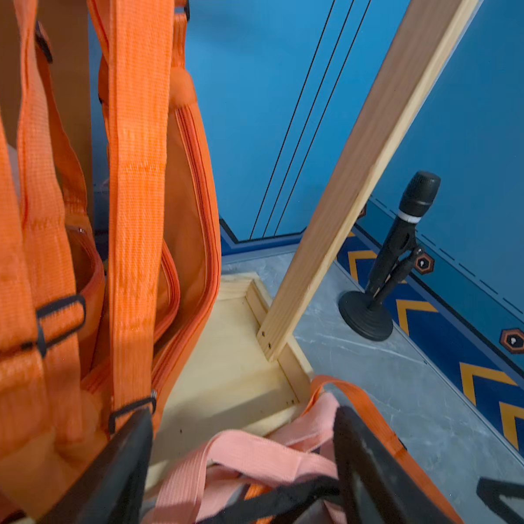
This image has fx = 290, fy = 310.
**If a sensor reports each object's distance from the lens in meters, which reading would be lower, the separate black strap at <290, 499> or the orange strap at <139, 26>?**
the orange strap

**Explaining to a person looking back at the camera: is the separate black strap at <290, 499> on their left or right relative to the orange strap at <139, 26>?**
left

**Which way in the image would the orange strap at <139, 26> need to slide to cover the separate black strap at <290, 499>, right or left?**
right

